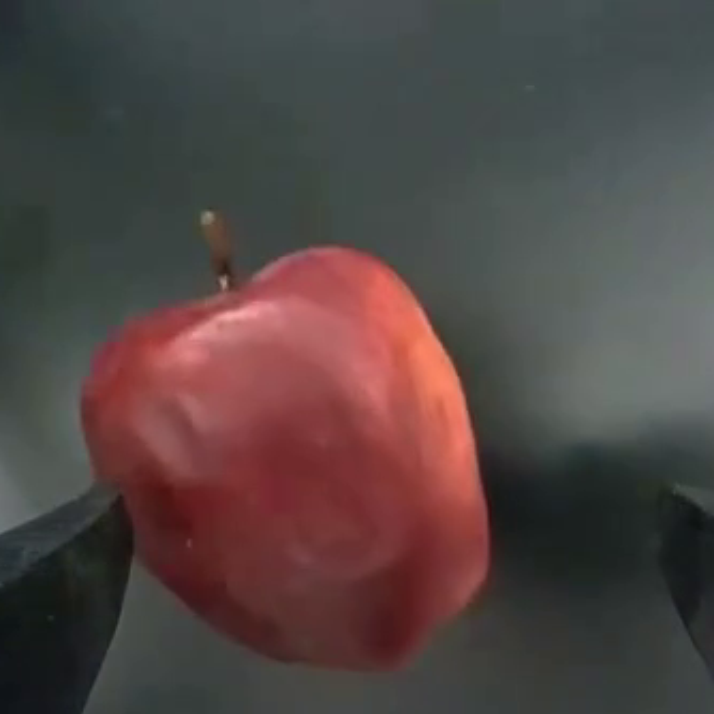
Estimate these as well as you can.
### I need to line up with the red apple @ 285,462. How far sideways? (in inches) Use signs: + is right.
-0.7

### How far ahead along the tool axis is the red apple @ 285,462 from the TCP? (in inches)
0.2

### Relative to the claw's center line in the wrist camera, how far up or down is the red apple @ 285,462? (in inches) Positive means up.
0.2

